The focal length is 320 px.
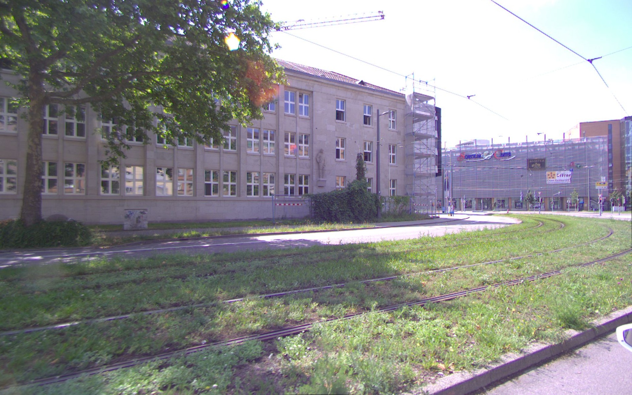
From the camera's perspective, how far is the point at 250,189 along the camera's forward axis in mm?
26628

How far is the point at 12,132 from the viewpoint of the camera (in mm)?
19100

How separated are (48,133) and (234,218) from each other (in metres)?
12.6

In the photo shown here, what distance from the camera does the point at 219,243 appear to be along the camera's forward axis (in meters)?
12.4

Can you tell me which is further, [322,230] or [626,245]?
[322,230]

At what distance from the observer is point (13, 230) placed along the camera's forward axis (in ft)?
37.7

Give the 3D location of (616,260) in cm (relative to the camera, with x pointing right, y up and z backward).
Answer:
(745, -144, -810)

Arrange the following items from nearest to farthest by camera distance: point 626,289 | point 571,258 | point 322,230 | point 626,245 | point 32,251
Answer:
point 626,289
point 571,258
point 32,251
point 626,245
point 322,230

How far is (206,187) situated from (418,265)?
1047 inches

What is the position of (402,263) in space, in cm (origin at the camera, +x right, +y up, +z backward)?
(184, -133, -705)

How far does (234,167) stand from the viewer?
84.6 feet

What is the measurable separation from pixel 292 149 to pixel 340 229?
55.0ft

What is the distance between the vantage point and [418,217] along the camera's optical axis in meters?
30.4

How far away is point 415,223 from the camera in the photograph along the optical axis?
81.8 feet

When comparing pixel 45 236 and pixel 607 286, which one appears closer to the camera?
pixel 607 286

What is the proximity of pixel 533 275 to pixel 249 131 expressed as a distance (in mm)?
26305

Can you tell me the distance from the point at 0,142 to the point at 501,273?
25.8 m

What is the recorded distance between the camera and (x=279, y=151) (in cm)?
2746

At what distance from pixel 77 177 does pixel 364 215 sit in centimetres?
1986

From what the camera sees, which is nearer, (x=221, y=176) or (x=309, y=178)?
(x=221, y=176)

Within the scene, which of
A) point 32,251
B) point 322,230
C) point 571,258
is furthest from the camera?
point 322,230

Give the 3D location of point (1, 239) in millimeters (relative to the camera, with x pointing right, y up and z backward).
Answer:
(-11005, -1323, -11251)

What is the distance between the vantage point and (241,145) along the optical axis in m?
25.8
